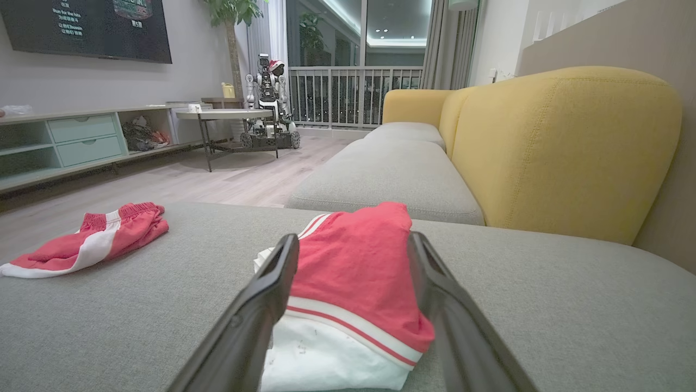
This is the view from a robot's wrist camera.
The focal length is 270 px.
Prompt: What distance separates the shirt @ (354, 282) from the camera, in feet? Leave out the unit.
Response: 0.8

Prompt: How far back from the lens is the shorts @ (93, 243), in feet? Leave out the unit.
Response: 1.2

Prompt: Tell me the distance from the viewpoint to point (309, 160). (Unit: feet) Leave out the unit.
Response: 8.8

Prompt: What's the depth to point (119, 166), in feet? Leave out the unit.
Response: 7.8

Prompt: point (94, 32) vs point (538, 257), which is further away
Response: point (94, 32)

Prompt: Point (81, 124) is how far from the camera, in feet? Leave out the unit.
Response: 5.7

Prompt: Estimate the distance from the camera to point (317, 154). (Unit: feet) Leave out the unit.
Response: 9.8

